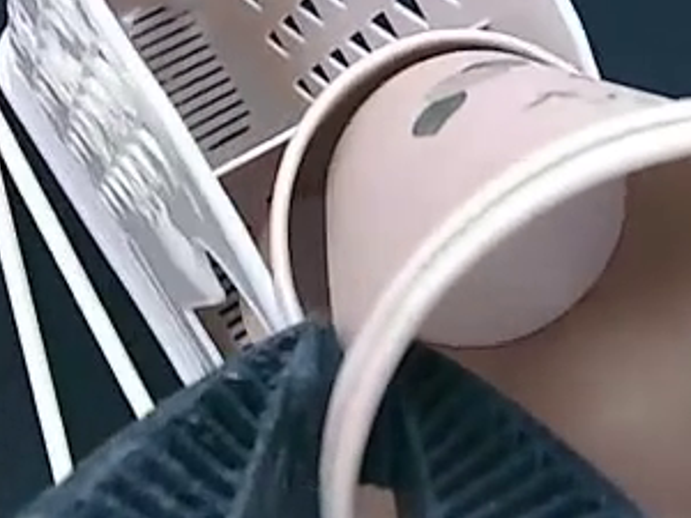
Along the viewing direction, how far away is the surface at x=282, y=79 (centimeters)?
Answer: 33.3 cm
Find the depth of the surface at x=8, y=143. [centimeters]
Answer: 29.8 cm
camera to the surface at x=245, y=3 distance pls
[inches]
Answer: 12.8 in
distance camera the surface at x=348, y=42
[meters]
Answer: 0.297 m
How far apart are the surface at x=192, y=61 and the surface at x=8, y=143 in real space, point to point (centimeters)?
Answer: 6.8 cm
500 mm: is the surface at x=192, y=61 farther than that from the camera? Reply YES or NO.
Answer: NO
